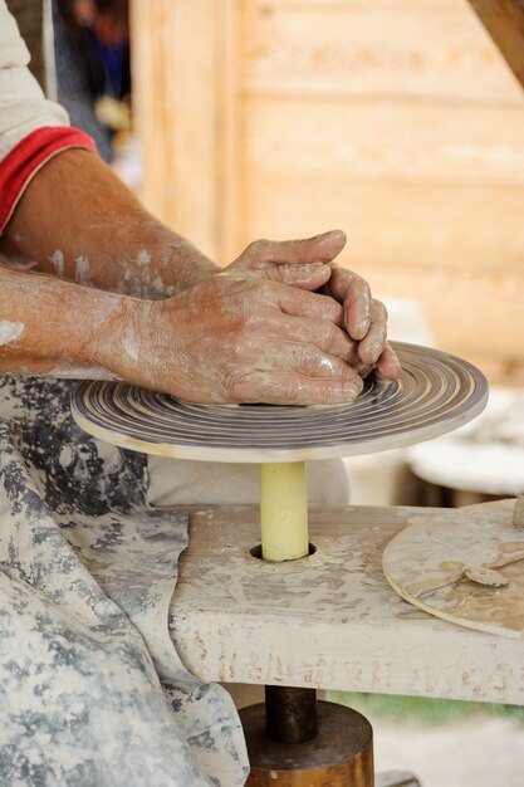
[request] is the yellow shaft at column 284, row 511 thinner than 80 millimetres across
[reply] yes
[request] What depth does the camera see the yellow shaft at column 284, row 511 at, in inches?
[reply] about 54.3 inches
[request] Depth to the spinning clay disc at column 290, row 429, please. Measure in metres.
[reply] about 1.318 metres
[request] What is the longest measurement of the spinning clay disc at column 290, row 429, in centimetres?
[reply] about 28.9 centimetres
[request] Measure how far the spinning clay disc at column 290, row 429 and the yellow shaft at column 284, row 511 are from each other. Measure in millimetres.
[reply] about 85 millimetres
